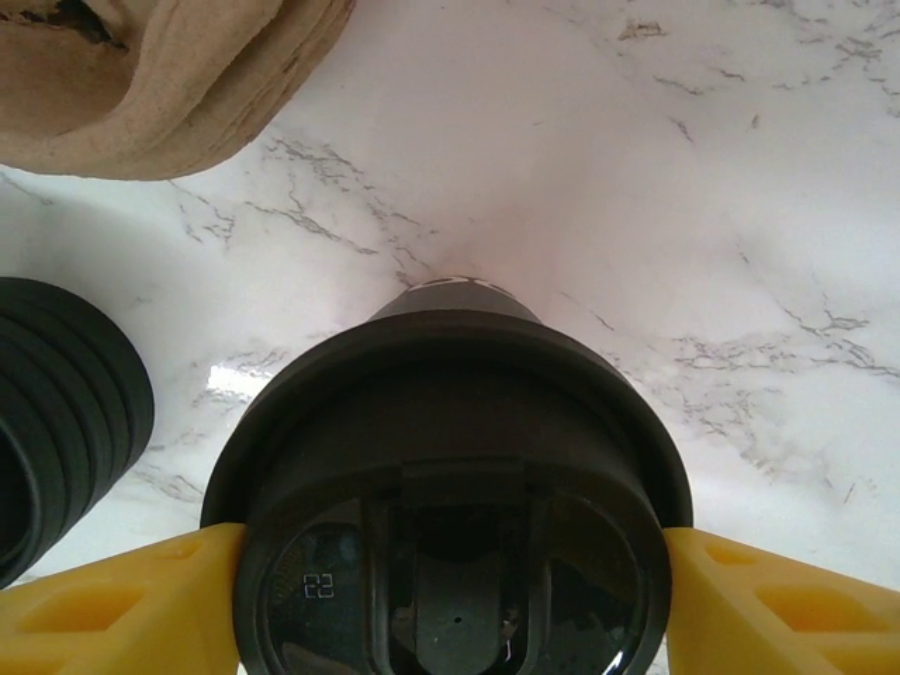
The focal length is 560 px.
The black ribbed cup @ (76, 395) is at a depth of 17.1 cm.
